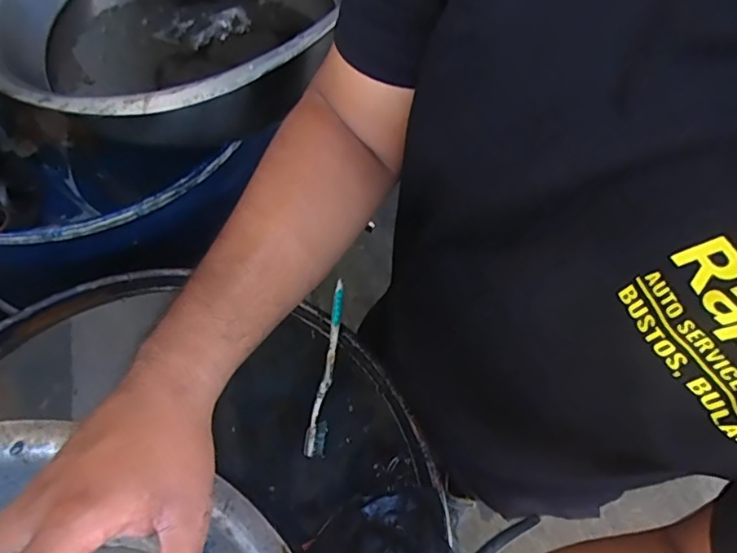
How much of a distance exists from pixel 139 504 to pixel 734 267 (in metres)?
0.28

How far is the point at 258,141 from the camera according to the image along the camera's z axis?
68.9 cm

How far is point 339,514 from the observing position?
1.636ft

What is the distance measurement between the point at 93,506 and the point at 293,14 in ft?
2.31

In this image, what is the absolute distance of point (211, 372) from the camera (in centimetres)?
30.3

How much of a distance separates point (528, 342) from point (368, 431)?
27.7 centimetres

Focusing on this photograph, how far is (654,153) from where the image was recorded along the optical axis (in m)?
0.20

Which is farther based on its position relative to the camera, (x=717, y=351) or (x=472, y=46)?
(x=472, y=46)

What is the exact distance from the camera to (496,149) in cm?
26.2

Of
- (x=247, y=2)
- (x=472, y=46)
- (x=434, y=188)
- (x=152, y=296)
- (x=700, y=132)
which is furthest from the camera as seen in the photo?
(x=247, y=2)

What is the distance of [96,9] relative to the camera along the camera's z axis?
2.563ft

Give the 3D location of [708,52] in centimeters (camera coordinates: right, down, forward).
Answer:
(11.5, -7.6, 17.6)

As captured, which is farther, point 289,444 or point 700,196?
point 289,444

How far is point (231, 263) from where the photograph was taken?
331mm

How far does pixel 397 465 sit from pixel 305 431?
0.10m

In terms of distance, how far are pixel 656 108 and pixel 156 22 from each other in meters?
0.71

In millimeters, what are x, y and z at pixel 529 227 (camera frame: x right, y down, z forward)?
(83, -25, 268)

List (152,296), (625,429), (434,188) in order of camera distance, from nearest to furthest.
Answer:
(625,429), (434,188), (152,296)

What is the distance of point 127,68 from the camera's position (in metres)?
0.67

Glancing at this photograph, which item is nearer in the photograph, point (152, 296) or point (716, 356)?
point (716, 356)

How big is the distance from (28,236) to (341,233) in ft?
1.39

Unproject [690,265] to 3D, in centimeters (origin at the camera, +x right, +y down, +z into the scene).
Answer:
(12.4, -0.4, 20.1)

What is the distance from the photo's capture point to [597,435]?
11.84 inches
